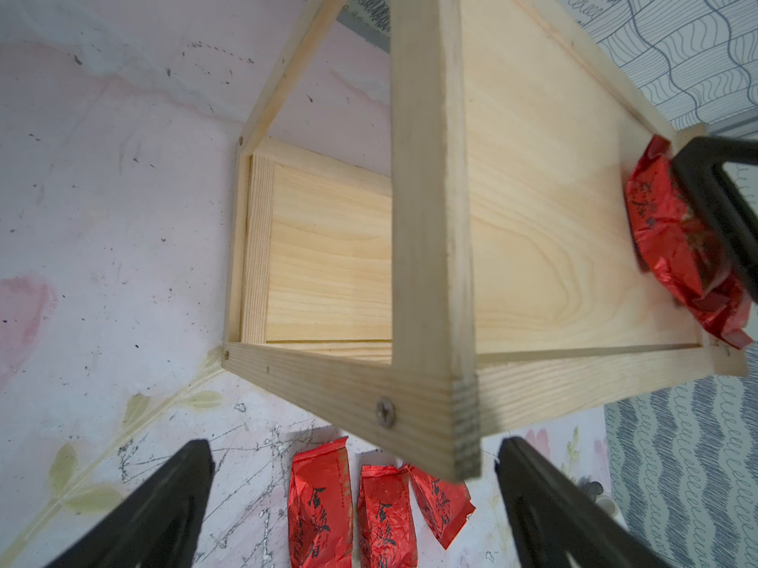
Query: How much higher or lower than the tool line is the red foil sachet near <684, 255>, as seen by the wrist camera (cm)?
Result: The red foil sachet near <684, 255> is 2.0 centimetres up.
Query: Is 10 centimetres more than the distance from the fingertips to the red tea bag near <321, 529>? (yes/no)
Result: No
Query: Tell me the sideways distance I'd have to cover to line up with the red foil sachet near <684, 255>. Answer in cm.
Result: Looks like 17.8 centimetres to the right.
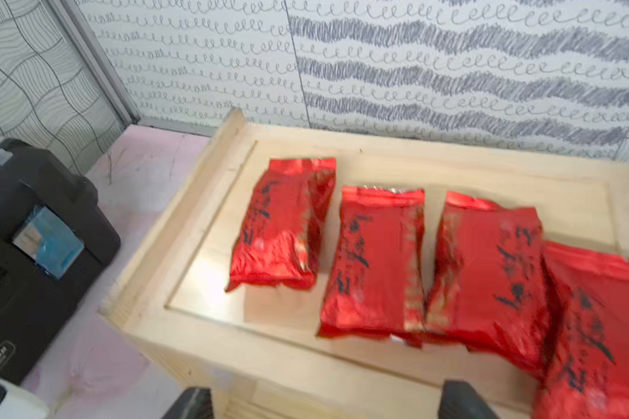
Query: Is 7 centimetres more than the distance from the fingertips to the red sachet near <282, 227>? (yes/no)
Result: No
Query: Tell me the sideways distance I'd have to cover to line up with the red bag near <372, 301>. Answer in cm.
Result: Looks like 2.5 centimetres to the right.
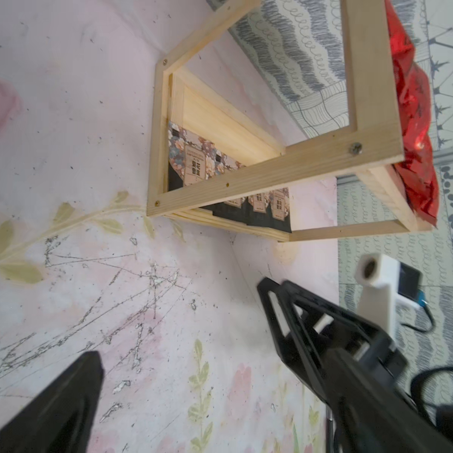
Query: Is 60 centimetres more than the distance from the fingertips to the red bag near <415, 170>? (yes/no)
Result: Yes
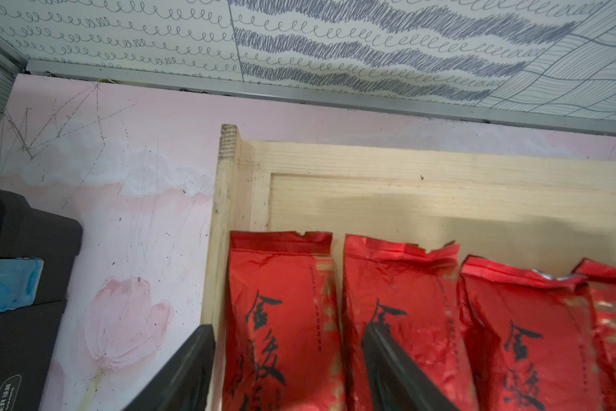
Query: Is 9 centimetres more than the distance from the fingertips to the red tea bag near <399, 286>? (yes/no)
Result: Yes
